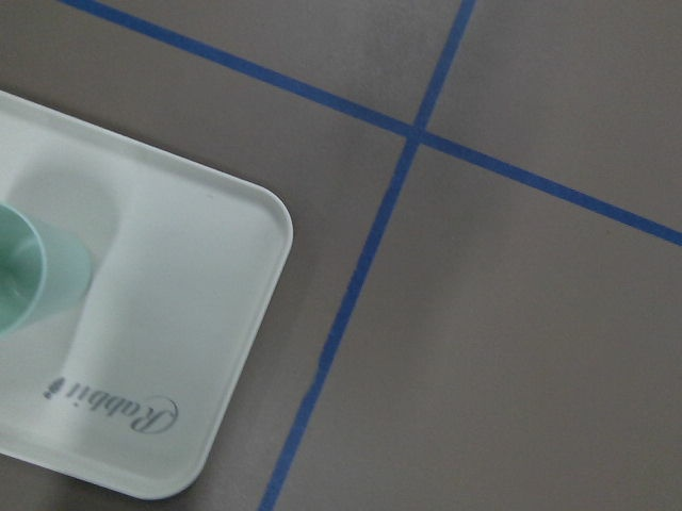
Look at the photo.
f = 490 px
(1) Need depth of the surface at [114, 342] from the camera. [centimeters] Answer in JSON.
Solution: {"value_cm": 33.5}
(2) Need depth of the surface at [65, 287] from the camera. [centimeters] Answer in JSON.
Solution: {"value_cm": 31.4}
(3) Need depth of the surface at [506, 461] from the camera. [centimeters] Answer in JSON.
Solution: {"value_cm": 36.2}
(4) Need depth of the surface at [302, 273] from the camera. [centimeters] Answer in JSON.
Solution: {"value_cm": 35.1}
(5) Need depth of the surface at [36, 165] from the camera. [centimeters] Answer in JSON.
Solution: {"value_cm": 33.4}
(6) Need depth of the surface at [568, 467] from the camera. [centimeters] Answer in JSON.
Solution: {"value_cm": 36.6}
